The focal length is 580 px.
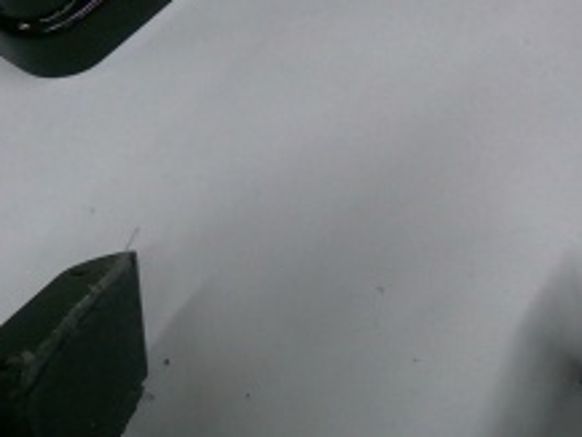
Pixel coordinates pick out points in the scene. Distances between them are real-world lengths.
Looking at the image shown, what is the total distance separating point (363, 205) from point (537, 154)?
0.040m

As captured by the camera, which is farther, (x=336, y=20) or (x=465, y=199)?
(x=336, y=20)

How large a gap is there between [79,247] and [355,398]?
0.202ft

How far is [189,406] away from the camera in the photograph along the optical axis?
4.00 inches

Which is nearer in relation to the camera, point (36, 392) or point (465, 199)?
point (36, 392)

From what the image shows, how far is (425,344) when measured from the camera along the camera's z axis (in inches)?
4.12

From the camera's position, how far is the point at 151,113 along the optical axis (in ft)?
0.434

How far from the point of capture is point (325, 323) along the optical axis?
0.108m

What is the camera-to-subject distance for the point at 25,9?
0.127m

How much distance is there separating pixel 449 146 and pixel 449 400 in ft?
0.178

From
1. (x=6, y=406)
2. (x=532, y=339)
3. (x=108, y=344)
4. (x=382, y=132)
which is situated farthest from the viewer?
(x=382, y=132)

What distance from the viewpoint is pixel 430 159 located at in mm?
123

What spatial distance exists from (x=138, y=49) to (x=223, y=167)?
40 mm

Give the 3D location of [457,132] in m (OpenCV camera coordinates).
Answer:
(0.036, -0.019, 0.126)

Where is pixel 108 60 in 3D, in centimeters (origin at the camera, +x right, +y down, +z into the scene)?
(-4.3, -3.7, 14.0)

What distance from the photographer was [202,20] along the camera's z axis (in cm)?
14.5

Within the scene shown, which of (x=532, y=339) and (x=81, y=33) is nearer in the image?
(x=532, y=339)

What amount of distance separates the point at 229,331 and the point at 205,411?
15mm

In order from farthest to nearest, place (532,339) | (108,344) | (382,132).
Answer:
(382,132)
(532,339)
(108,344)

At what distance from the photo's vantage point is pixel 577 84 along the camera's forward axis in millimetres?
131

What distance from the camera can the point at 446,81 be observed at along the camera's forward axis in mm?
133

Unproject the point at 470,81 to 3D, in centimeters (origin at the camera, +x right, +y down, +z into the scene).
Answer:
(4.1, -3.1, 13.3)

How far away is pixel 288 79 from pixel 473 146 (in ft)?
0.146
